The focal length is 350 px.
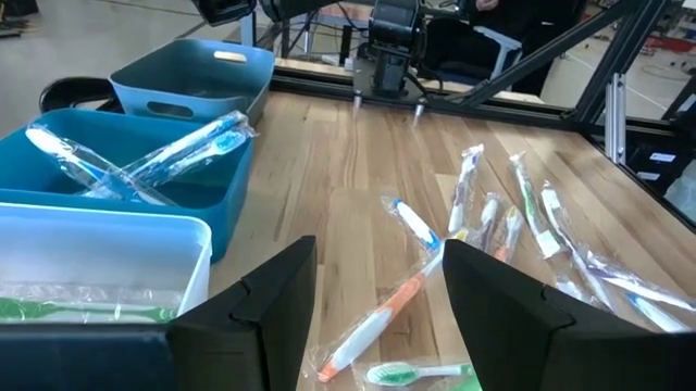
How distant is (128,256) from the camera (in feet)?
0.82

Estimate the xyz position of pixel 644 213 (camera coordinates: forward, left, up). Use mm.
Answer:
(449, -379, -20)

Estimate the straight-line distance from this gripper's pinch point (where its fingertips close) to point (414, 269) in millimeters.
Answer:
219

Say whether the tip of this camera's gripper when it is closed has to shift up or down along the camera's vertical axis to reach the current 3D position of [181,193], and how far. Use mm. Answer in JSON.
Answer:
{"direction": "up", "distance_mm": 23}

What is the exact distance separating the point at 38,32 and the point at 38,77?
1.13m

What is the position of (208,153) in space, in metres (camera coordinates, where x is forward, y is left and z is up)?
(0.322, 0.130, 0.041)

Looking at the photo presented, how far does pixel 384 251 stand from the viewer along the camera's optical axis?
331 mm

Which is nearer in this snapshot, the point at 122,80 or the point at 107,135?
the point at 107,135

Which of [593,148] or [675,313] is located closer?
[675,313]

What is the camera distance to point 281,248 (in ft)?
1.04

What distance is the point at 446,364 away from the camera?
249 millimetres

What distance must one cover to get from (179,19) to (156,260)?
4806mm

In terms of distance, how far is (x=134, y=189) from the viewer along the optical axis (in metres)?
0.29

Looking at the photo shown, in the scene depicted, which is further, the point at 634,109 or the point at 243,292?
the point at 634,109

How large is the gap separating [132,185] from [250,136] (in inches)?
4.24

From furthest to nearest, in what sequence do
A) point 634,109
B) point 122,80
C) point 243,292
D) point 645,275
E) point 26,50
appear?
point 634,109, point 26,50, point 122,80, point 645,275, point 243,292

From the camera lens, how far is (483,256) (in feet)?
0.29

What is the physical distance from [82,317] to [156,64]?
0.35 meters

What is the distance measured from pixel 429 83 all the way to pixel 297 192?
425 millimetres

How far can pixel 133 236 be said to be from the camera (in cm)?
24.1

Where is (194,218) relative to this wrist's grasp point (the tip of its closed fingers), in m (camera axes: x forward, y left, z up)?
(0.127, 0.115, 0.005)

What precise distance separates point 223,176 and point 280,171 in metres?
0.07

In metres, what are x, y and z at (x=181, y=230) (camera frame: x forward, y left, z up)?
(0.240, 0.116, -0.022)

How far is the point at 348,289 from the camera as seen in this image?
0.954ft

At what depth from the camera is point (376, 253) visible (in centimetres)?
32.9

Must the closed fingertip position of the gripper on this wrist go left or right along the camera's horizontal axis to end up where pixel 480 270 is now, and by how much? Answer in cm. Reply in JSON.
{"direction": "right", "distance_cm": 2.0}

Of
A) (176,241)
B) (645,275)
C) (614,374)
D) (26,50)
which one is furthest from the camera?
(26,50)
